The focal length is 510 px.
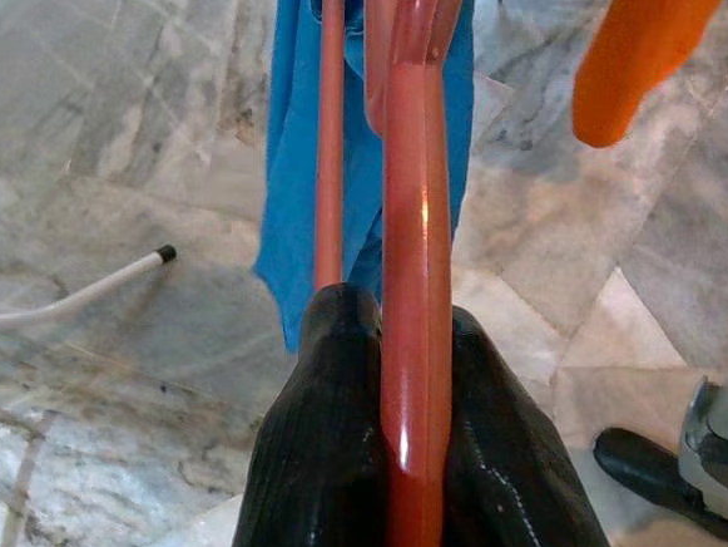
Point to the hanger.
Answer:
(414, 295)

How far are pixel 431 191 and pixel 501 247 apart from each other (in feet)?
2.54

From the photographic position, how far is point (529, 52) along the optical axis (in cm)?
100.0

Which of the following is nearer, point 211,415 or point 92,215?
point 211,415

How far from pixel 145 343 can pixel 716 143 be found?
3.285 feet

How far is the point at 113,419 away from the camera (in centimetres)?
78.0

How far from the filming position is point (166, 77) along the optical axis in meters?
1.08

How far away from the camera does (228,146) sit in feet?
3.21

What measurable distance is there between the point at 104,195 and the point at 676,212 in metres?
1.01

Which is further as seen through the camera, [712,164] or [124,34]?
[124,34]

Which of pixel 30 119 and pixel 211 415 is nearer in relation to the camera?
pixel 211 415

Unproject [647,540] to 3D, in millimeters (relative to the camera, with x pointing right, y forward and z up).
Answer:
(361, 642, -340)

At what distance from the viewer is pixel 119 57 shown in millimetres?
1133

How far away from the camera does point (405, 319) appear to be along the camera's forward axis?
0.07m

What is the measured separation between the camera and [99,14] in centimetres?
121.0

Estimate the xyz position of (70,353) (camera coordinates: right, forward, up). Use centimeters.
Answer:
(-49.0, 83.7, -13.4)

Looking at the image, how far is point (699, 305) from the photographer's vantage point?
29.05 inches

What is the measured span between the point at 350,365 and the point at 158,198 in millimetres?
970
